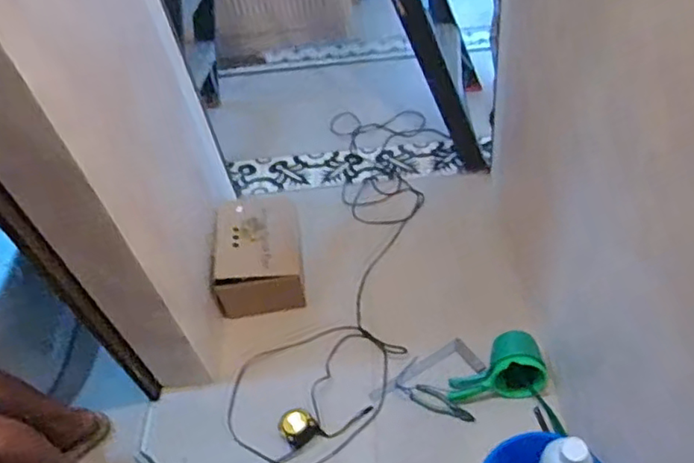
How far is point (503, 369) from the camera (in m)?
1.479
